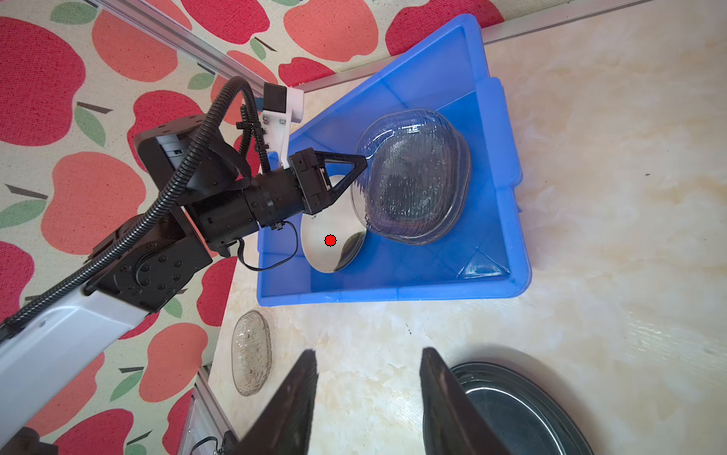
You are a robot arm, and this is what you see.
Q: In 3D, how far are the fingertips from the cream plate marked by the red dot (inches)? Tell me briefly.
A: That's about 13.4 inches.
